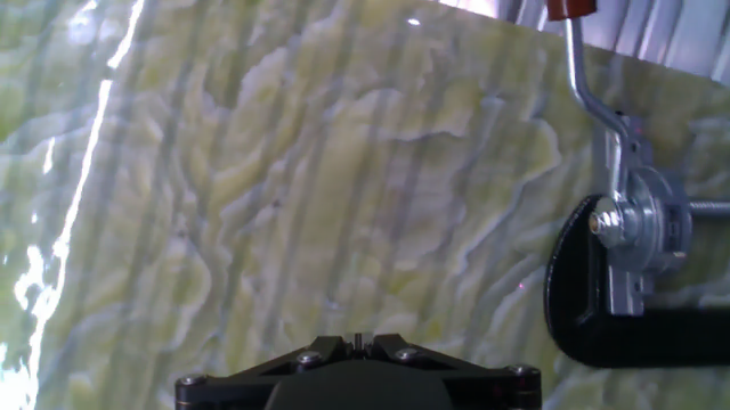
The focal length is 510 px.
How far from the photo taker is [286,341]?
1.392 feet

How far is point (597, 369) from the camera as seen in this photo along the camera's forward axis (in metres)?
0.41

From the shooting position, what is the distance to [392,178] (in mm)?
412

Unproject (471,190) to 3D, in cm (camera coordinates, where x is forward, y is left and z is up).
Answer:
(41.0, -8.2, 0.8)

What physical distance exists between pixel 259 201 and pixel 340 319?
117mm

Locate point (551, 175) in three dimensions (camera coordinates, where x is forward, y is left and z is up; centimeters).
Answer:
(40.7, -14.4, 1.9)

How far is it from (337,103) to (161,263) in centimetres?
19.5

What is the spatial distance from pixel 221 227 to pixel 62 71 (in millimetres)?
180

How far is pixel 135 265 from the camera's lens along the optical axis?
426 millimetres

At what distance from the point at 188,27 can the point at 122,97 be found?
78 mm

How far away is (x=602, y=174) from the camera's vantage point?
405mm

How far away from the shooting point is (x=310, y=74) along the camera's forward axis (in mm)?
410

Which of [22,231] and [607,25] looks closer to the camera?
[607,25]

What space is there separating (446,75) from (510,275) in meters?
0.17

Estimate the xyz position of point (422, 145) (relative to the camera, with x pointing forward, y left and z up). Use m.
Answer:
(0.409, -0.043, 0.044)

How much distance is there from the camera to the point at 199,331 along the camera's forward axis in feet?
1.40

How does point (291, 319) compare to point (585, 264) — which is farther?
point (291, 319)

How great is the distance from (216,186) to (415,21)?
20.7 cm

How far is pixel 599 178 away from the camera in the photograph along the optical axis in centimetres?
40.5

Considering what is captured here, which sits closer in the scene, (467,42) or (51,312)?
(467,42)

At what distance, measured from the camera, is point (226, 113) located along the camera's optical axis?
0.41 m
